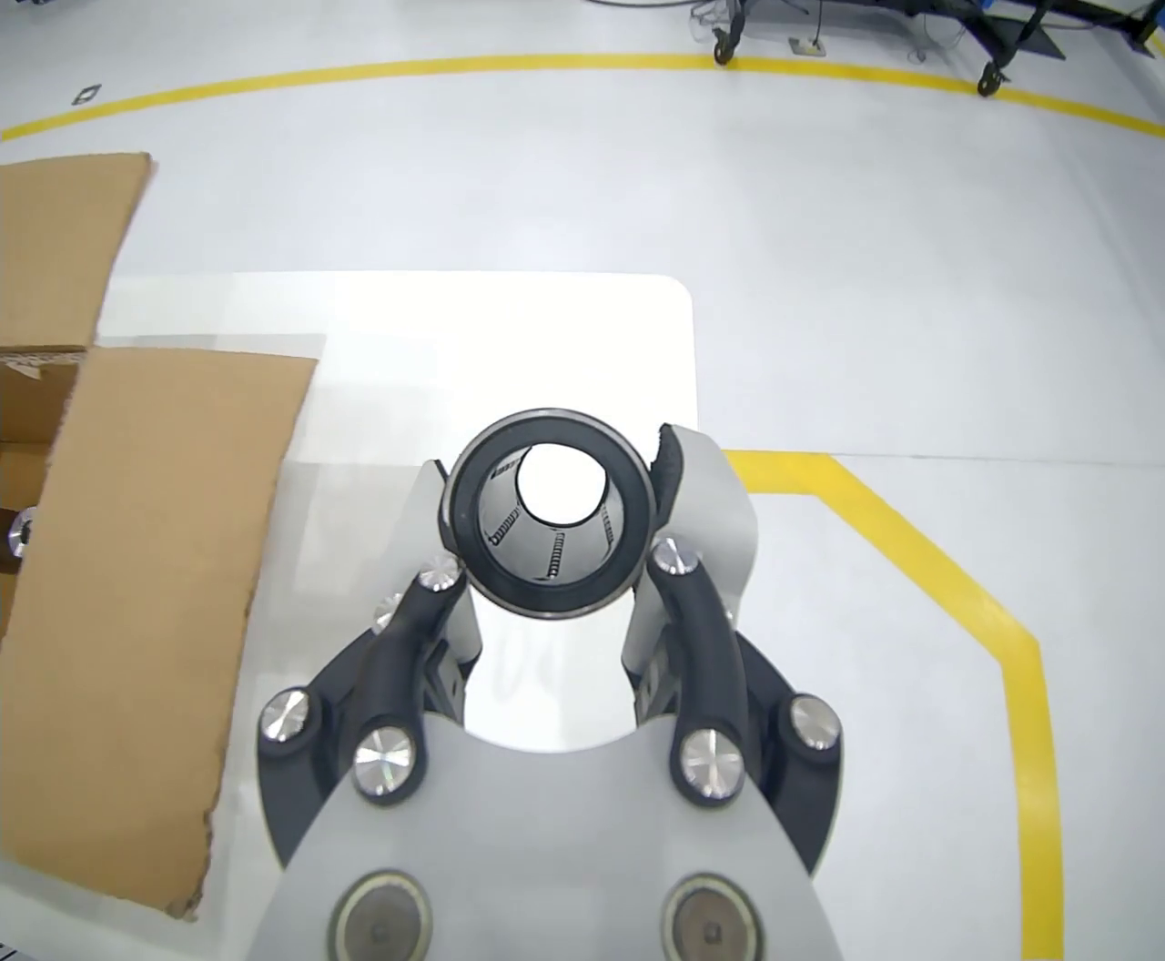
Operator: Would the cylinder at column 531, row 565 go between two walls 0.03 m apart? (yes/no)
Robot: no
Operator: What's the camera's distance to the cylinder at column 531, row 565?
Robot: Its depth is about 0.107 m.
